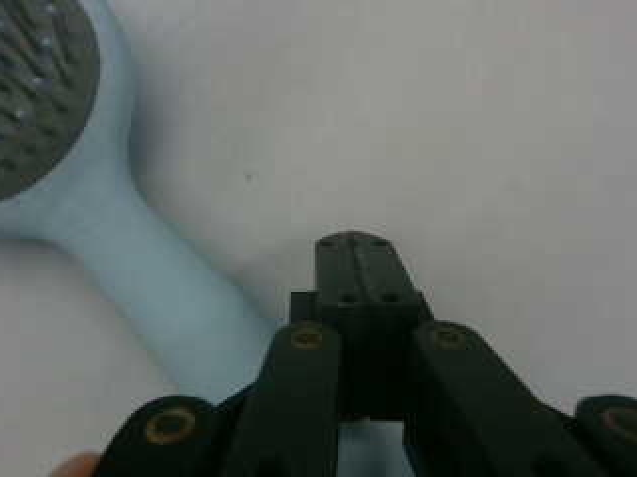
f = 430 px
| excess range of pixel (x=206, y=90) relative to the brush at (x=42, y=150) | 2.2 centimeters. |
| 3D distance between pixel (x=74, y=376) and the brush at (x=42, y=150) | 5.8 centimeters. |
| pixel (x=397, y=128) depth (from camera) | 12.6 centimeters. |
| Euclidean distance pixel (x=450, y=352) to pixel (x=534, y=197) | 7.6 centimeters. |
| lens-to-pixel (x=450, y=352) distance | 6.8 centimeters. |
